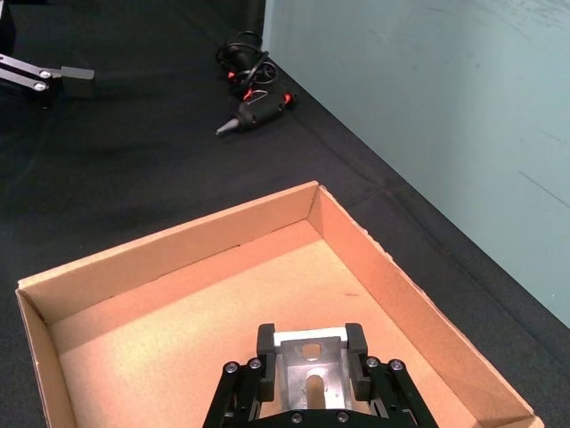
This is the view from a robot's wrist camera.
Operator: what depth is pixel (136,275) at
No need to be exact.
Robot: 9 in from the camera.
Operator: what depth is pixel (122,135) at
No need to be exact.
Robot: 13 in from the camera.
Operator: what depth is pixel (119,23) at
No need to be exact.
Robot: 19 in from the camera.
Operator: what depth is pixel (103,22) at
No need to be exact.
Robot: 19 in from the camera.
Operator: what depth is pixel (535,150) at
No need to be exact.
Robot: 20 in from the camera.
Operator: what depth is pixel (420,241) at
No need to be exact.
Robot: 12 in from the camera.
